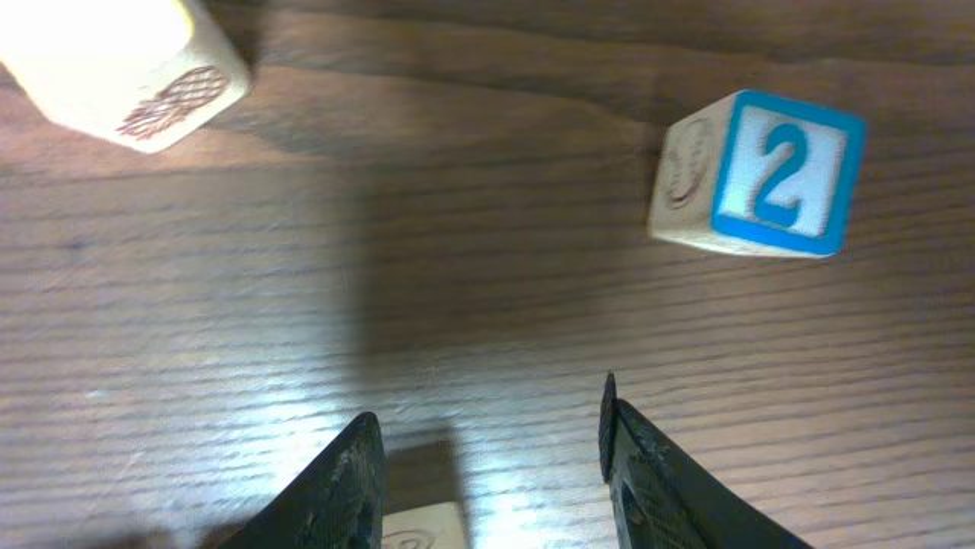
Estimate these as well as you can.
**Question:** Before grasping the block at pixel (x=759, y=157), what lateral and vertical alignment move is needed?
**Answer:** right by 56 mm, up by 51 mm

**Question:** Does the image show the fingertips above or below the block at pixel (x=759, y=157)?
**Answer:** below

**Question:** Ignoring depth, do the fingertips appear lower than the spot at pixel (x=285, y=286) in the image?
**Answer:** yes

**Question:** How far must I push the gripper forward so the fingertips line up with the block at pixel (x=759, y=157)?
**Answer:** approx. 28 mm

